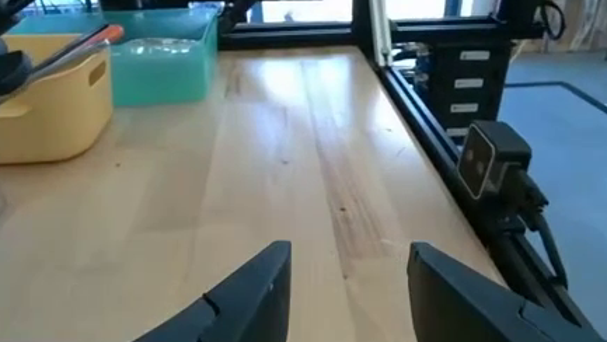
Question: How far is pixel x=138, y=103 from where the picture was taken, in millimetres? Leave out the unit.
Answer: 521

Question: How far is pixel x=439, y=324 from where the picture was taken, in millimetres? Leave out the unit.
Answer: 85

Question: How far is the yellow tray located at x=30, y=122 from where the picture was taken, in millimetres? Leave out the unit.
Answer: 376

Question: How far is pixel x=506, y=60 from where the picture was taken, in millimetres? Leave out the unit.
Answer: 723

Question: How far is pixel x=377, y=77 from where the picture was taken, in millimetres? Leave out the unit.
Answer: 594

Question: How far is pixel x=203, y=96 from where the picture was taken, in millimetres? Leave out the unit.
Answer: 534

